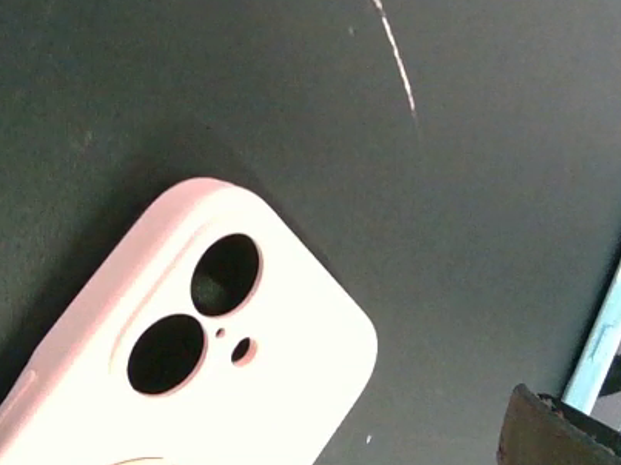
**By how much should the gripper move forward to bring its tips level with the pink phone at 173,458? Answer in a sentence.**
The forward offset of the pink phone at 173,458 from the gripper's fingertips along the tool axis is 1.0 cm.

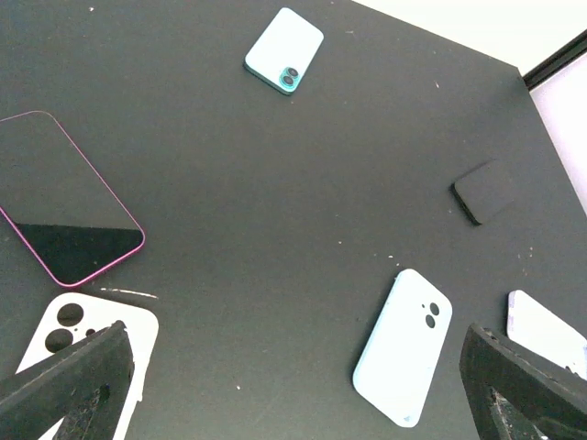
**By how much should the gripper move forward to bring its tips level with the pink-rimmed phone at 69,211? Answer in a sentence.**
The forward offset of the pink-rimmed phone at 69,211 from the gripper's fingertips along the tool axis is 18.5 cm.

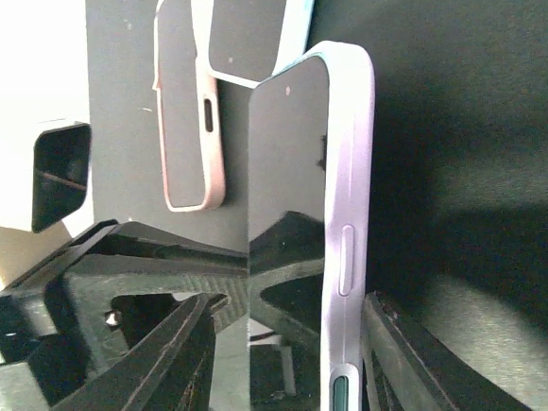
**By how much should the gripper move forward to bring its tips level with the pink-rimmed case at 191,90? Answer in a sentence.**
The forward offset of the pink-rimmed case at 191,90 from the gripper's fingertips along the tool axis is 15.1 cm.

